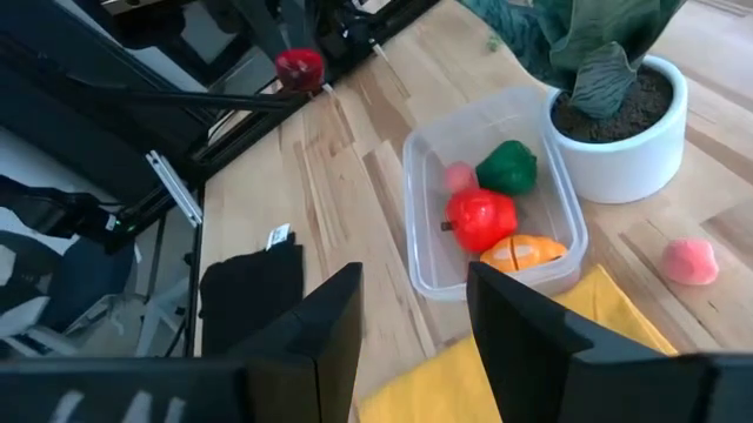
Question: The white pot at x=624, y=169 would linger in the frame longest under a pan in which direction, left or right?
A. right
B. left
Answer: A

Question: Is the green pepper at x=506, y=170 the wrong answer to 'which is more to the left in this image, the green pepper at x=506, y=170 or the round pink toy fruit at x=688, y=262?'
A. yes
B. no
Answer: B

